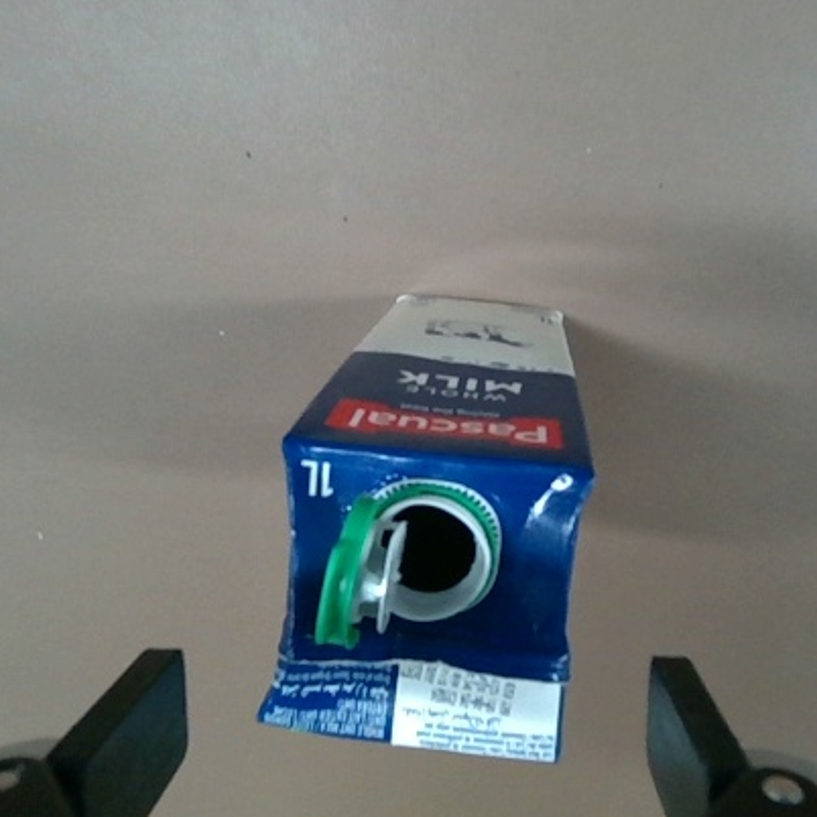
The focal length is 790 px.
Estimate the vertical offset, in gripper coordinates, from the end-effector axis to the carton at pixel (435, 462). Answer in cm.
4.7 up
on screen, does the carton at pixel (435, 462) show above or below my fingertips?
above
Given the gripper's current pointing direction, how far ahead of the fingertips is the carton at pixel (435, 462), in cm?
1.7
